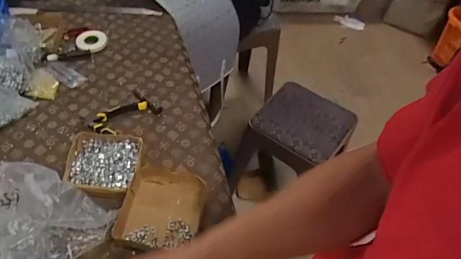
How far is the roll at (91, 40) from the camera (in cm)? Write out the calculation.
Edge pixels: (75, 41), (107, 41)
True size ≈ 8.6 cm
Size in pixels = 107 - 75 = 32 px
Focal length ≈ 370 px
Depth = focal length · true size / size in pixels = 370 · 8.6 / 32 = 99.4 cm
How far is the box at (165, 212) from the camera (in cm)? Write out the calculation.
Edge pixels: (119, 210), (203, 210)
True size ≈ 15.2 cm
Size in pixels = 203 - 119 = 84 px
Depth = focal length · true size / size in pixels = 370 · 15.2 / 84 = 67.0 cm
